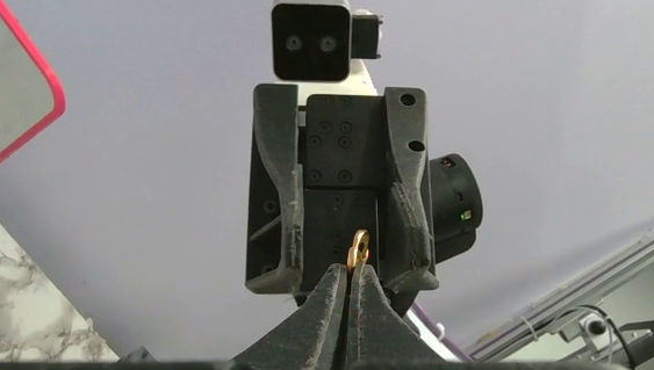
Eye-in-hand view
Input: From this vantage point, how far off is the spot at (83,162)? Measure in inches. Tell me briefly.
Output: 26.4 in or so.
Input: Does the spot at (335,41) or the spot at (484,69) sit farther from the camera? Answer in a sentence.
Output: The spot at (484,69) is further.
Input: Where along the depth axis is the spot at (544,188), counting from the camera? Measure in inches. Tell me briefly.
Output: Around 28.7 in.
